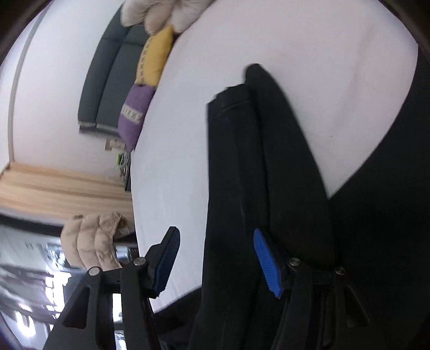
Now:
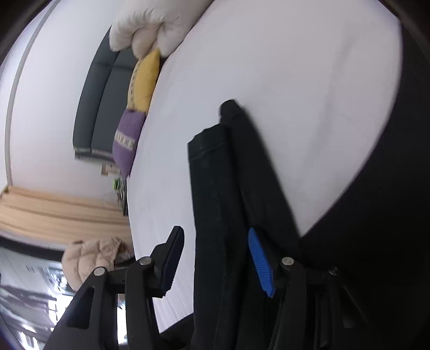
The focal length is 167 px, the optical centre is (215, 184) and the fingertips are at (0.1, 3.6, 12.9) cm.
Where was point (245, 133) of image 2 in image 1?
[271, 95]
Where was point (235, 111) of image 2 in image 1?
[260, 73]
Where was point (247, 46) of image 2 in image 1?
[270, 20]
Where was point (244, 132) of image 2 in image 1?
[269, 95]
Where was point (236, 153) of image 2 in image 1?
[261, 115]
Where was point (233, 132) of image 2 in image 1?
[258, 95]
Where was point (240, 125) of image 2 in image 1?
[266, 86]
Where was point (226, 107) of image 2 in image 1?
[250, 70]
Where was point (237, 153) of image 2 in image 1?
[262, 114]
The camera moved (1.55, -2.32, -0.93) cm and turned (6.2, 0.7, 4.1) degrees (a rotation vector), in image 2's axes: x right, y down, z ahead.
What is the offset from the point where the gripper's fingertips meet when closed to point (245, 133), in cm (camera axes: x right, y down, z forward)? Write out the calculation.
In image 1: (271, 95)
Lens distortion: too large to triangulate
Estimated depth ≈ 14.5 cm
Right of the camera ≈ 2.8 cm
Down from the camera ≈ -4.7 cm
From the fingertips = (right, down, depth) - fingertips = (2.8, -4.7, 14.5) - (0.1, 3.6, 12.9) = (2.7, -8.3, 1.6) cm
Would closing now pinch that exact spot? no
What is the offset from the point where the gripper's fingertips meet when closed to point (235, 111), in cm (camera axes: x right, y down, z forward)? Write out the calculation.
In image 1: (260, 73)
Lens distortion: too large to triangulate
Estimated depth ≈ 16.0 cm
Right of the camera ≈ 2.1 cm
Down from the camera ≈ -7.6 cm
From the fingertips = (right, down, depth) - fingertips = (2.1, -7.6, 16.0) - (0.1, 3.6, 12.9) = (2.0, -11.2, 3.1) cm
Would closing now pinch that exact spot? no
